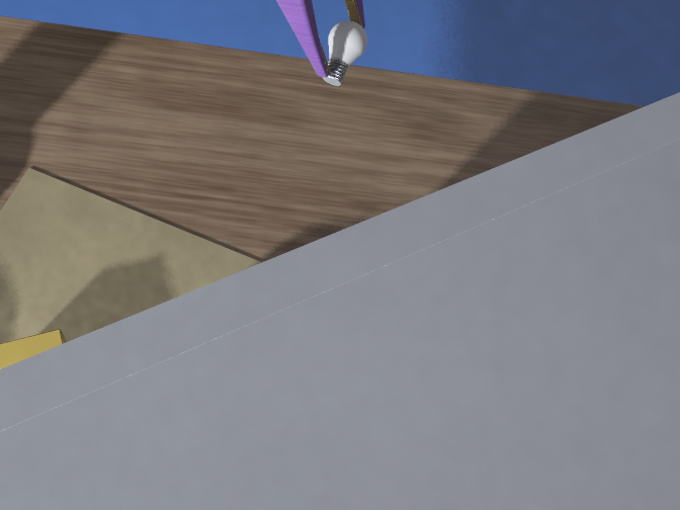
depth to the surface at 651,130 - 11.1 inches
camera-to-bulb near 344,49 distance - 18.6 inches
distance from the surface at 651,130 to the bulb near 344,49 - 9.1 inches
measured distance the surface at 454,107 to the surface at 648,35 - 55.0 inches
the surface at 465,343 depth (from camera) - 9.5 inches
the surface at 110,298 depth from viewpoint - 23.6 inches
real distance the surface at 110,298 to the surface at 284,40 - 50.0 inches
